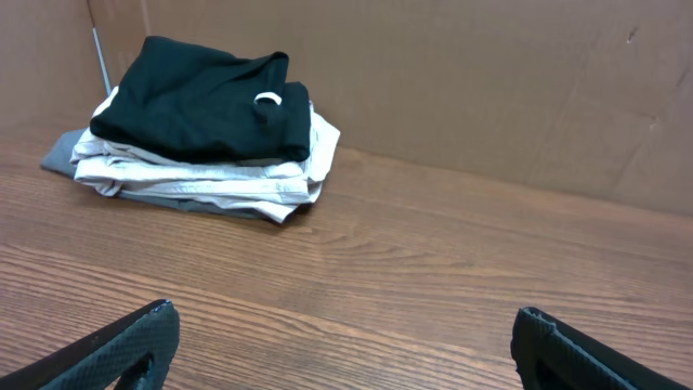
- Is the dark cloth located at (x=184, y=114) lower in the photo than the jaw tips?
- No
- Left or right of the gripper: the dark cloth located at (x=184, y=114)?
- Left
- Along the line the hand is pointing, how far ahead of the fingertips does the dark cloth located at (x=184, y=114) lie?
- ~12.4 in
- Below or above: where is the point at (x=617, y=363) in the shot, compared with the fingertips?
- Below
